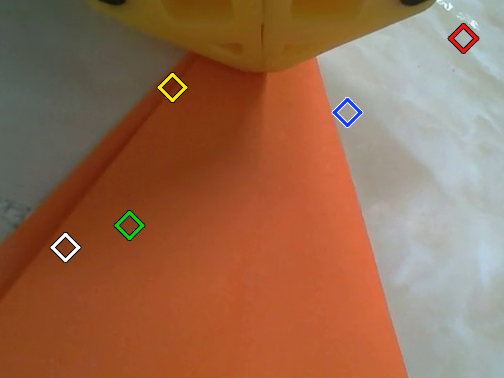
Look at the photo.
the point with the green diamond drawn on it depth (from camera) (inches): 3
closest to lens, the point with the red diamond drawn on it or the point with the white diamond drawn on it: point with the white diamond drawn on it
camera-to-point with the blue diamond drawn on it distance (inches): 4
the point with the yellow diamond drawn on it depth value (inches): 3
